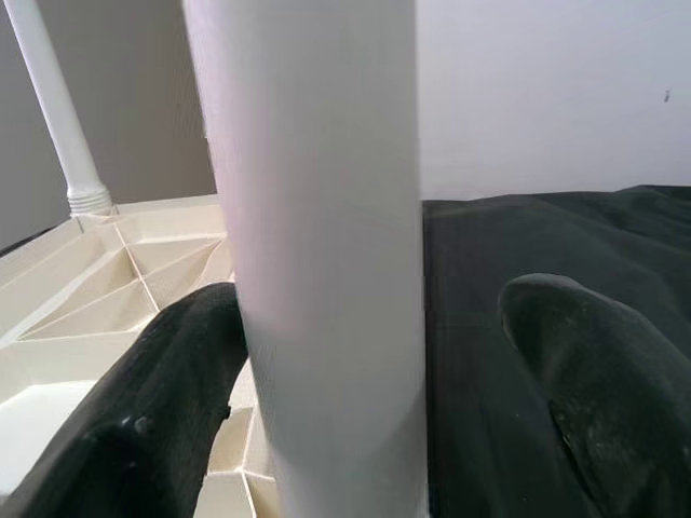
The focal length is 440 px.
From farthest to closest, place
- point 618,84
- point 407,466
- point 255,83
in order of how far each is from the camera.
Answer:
point 618,84, point 407,466, point 255,83

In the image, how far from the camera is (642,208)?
439mm

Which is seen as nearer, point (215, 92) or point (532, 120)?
point (215, 92)

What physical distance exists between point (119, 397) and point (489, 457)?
17.1 cm

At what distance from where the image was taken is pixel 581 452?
0.229 feet

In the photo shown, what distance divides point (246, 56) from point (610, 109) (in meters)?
0.489

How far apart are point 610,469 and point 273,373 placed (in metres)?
0.057

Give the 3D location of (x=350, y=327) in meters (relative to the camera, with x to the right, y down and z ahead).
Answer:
(0.001, 0.013, 0.077)

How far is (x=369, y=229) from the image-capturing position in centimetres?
7.4

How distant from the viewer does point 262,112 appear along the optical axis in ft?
0.215

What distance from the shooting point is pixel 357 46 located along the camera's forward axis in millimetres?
64

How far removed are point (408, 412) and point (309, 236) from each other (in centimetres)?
4.5

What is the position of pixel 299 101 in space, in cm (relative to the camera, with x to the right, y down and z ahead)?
(-0.7, -2.2, 6.4)

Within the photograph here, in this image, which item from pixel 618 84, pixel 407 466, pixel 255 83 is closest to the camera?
pixel 255 83

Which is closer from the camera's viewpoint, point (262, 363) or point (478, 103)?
point (262, 363)

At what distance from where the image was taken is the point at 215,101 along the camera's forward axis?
0.227 feet

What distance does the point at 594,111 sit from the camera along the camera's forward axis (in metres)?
0.445

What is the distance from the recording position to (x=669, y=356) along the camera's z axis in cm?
6.5

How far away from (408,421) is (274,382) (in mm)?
30

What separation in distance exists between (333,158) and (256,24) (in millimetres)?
22

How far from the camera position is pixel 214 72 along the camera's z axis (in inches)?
2.66

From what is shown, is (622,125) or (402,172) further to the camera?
(622,125)

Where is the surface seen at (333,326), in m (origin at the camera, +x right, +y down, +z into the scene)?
(-0.002, 0.013, 0.076)
